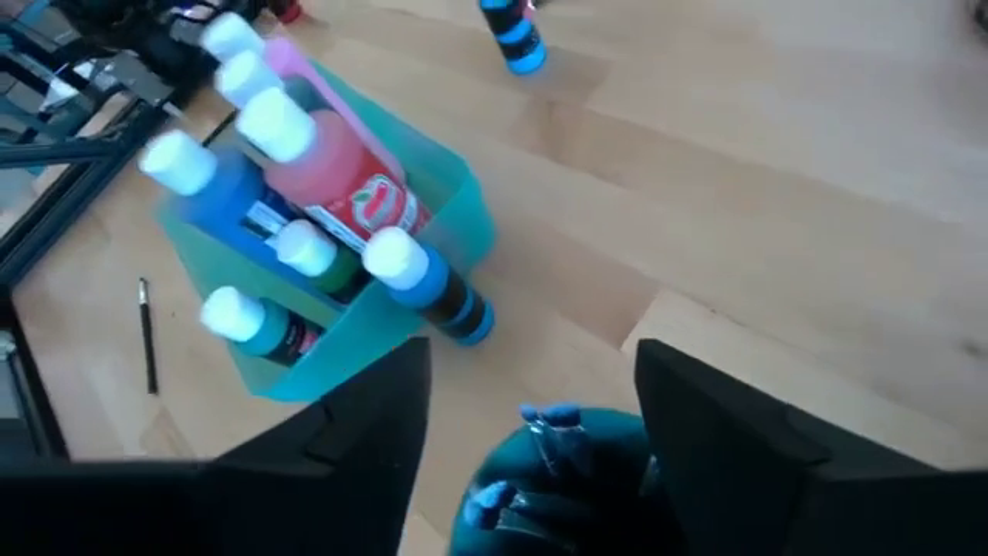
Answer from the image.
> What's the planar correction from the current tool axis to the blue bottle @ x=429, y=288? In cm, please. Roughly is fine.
4 cm to the left; 4 cm down
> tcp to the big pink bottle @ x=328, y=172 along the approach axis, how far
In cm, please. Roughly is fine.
15 cm
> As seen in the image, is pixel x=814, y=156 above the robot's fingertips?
yes
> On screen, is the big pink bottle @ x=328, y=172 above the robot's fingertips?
yes
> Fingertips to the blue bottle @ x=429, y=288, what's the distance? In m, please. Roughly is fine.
0.16 m
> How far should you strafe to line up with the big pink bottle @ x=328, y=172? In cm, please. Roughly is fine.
9 cm to the left
